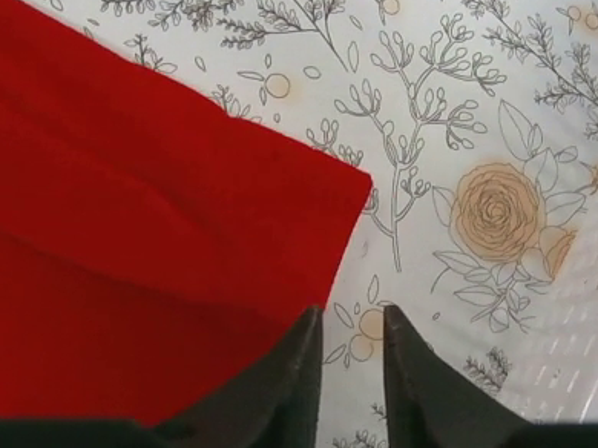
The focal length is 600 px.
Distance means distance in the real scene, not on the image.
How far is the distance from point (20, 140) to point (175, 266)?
6.4cm

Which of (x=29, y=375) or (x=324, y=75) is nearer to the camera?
(x=29, y=375)

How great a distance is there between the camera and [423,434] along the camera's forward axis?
0.073m

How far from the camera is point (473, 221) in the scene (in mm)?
228

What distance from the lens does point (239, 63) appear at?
0.219 meters

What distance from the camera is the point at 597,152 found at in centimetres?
23.9

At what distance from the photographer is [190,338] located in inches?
8.20

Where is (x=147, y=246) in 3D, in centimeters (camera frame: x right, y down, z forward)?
(-5.1, 0.8, 20.9)

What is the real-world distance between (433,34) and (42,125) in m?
0.144

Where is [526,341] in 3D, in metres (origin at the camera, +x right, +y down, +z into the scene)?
(0.089, 0.046, 0.226)

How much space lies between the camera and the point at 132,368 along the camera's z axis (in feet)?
0.671

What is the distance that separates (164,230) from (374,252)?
0.075 m

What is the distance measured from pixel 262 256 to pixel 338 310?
0.110 feet

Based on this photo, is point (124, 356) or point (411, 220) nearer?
point (124, 356)

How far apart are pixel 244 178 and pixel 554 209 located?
123 mm

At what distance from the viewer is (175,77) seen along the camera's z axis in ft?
0.707

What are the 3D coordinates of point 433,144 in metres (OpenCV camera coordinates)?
(0.051, -0.030, 0.228)

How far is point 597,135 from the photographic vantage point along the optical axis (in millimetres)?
239

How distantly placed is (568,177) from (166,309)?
16.3cm

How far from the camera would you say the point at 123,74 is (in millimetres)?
212
